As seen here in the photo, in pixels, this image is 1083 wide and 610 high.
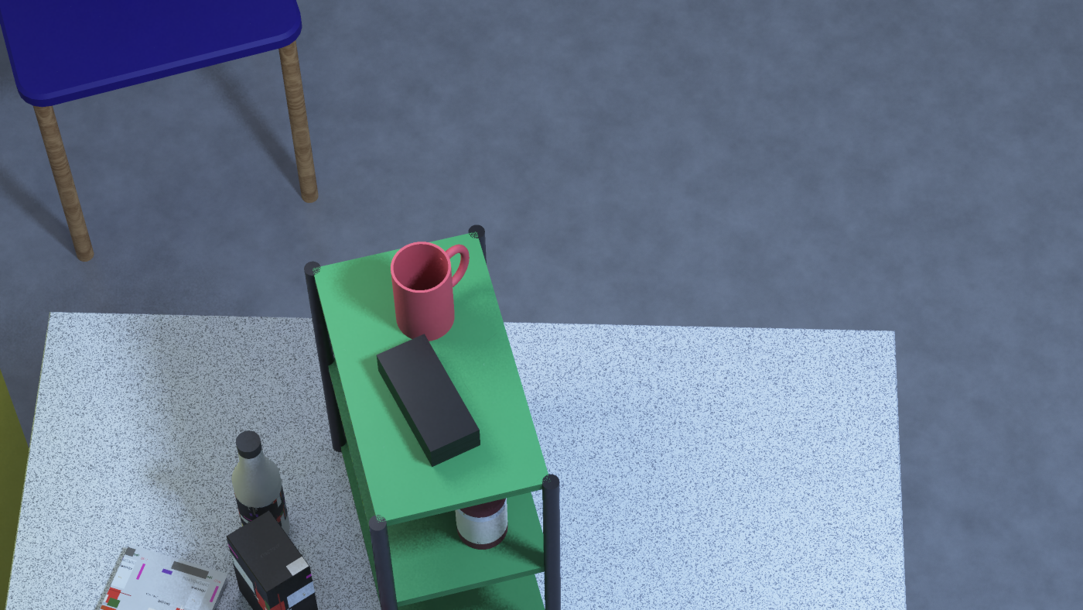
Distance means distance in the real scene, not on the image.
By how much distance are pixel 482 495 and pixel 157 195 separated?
64.20 inches

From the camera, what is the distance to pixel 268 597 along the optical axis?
327.2 centimetres

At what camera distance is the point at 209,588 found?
3.415 metres

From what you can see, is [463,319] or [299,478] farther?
[299,478]

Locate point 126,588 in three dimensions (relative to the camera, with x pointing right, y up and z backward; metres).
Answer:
(-0.524, -0.358, -3.416)

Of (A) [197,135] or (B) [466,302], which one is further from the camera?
(A) [197,135]

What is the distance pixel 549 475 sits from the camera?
3.023 meters

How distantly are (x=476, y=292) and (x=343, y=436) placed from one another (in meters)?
0.441

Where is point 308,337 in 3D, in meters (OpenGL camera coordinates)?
(-0.313, -0.043, -3.626)

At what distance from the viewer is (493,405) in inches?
120.91

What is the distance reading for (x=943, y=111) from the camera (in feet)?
14.952

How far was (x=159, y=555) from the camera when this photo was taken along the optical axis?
11.287 feet

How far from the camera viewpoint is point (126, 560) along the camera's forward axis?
11.278 feet

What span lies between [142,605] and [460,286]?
0.623m

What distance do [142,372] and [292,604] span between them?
45.0cm

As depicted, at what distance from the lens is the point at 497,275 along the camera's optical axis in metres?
4.397

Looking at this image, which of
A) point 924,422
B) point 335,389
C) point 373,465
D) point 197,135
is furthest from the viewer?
point 197,135
